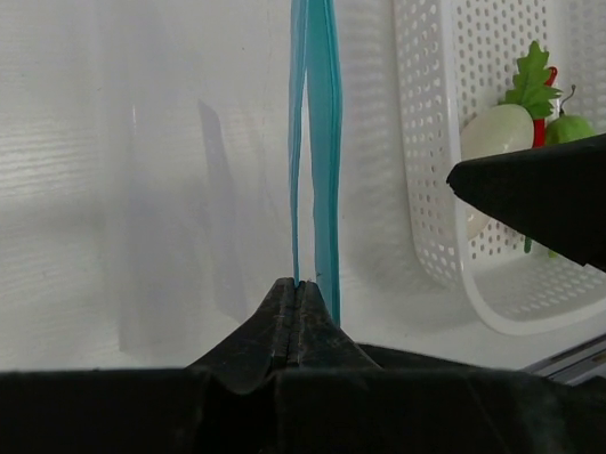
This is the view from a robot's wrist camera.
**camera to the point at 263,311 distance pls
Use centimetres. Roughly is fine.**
11 centimetres.

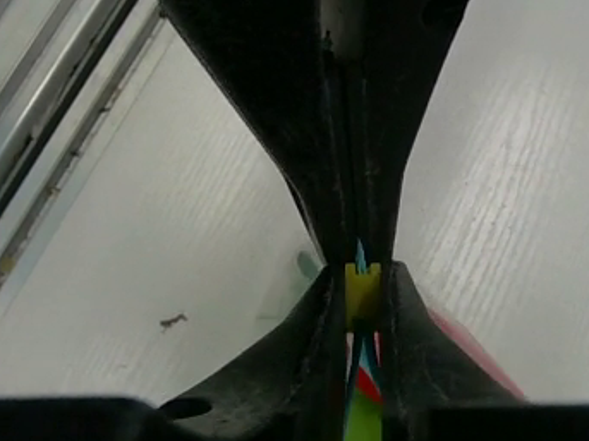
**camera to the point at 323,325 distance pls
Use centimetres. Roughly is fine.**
13 centimetres.

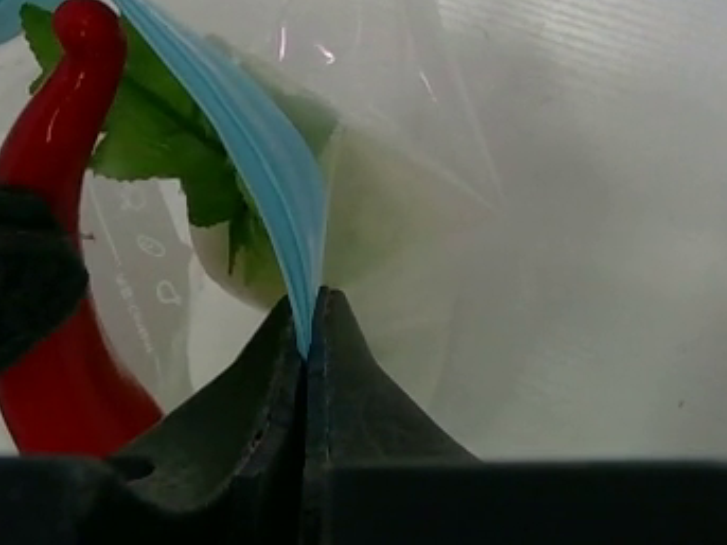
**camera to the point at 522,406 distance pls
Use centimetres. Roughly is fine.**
29 centimetres.

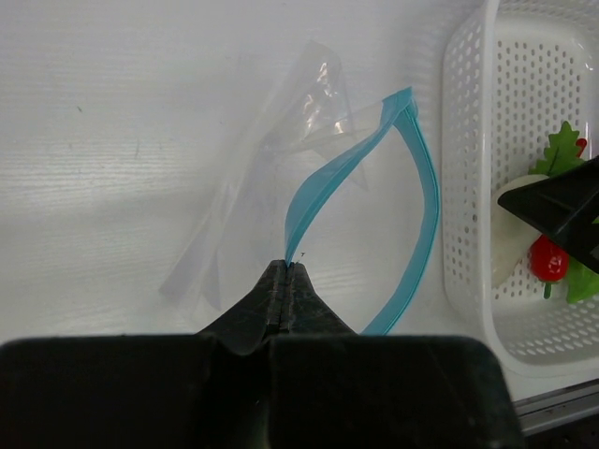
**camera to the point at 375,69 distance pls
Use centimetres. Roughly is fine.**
33 centimetres.

